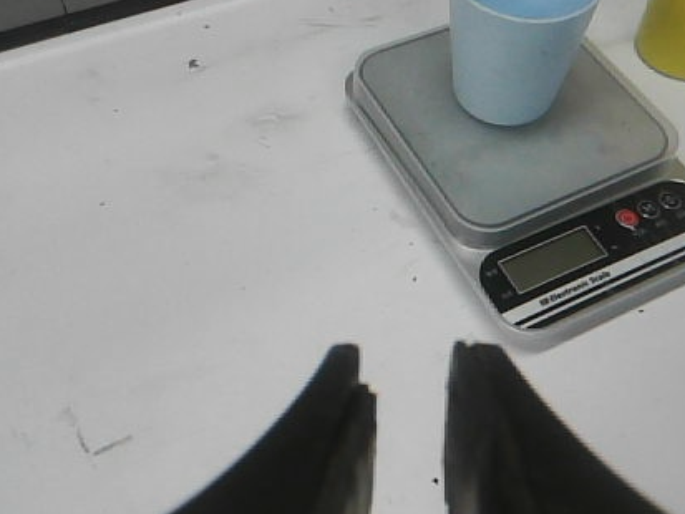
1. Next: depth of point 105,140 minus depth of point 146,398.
About 9.2 centimetres further away.
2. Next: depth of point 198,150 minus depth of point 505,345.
About 7.6 centimetres further away.
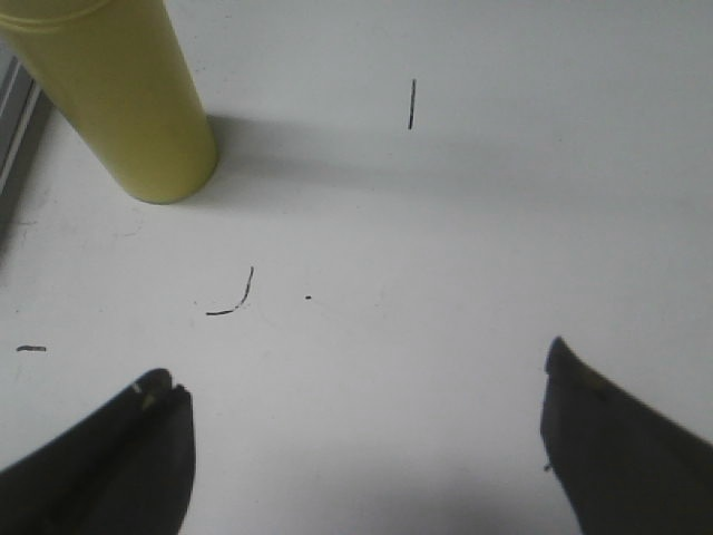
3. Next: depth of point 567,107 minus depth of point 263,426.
About 8.0 centimetres further away.
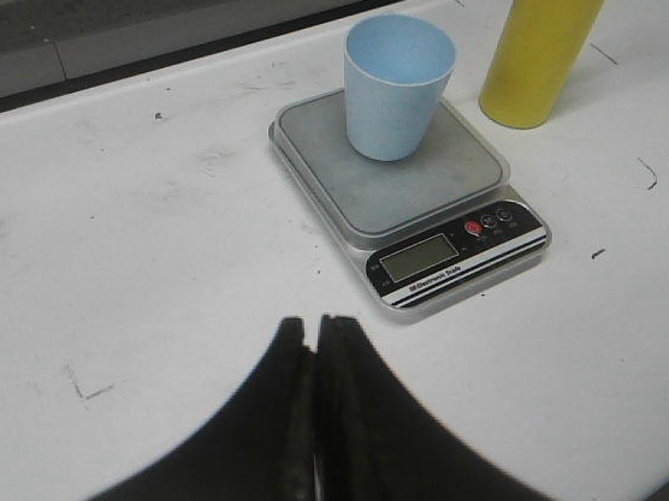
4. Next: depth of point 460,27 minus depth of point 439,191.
About 18.5 centimetres further away.
